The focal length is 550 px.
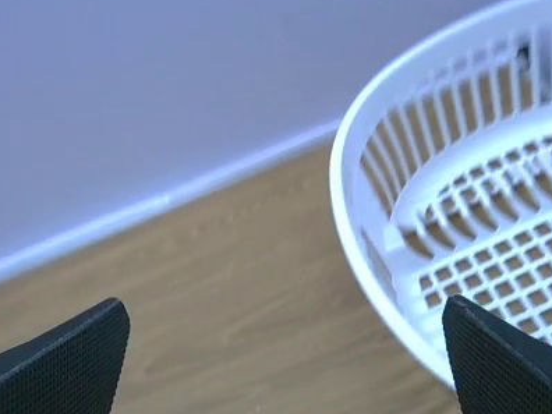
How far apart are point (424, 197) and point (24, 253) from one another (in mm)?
587

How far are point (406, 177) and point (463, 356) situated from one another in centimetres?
49.7

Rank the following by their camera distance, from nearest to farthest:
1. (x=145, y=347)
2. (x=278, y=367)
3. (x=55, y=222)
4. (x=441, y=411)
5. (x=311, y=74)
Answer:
(x=441, y=411)
(x=278, y=367)
(x=145, y=347)
(x=311, y=74)
(x=55, y=222)

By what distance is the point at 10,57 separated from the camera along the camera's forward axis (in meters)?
0.619

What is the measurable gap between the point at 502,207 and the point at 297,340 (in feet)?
0.858

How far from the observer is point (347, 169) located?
493 millimetres

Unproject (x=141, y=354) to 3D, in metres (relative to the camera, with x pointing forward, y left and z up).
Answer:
(0.636, 0.156, -0.172)

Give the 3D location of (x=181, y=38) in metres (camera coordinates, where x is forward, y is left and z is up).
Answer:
(0.639, 0.106, 0.191)

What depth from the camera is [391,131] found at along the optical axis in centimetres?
56.3

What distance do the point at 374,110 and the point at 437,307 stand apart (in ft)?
0.665

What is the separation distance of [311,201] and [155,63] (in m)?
0.246

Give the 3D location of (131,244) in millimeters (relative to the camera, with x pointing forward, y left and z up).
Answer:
(756, 196, -52)

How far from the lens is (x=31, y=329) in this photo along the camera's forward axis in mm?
727

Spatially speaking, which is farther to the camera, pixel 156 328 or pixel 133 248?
pixel 133 248

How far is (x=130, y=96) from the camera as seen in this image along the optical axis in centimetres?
68.1

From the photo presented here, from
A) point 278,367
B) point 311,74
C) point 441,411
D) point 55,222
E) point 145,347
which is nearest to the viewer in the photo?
point 441,411

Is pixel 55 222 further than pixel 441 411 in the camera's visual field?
Yes

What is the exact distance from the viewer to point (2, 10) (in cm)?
58.3

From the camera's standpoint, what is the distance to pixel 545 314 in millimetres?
490

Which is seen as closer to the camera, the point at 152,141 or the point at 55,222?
the point at 152,141

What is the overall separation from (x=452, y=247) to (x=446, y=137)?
132 millimetres

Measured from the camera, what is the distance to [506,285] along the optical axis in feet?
1.711

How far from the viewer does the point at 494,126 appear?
24.53 inches
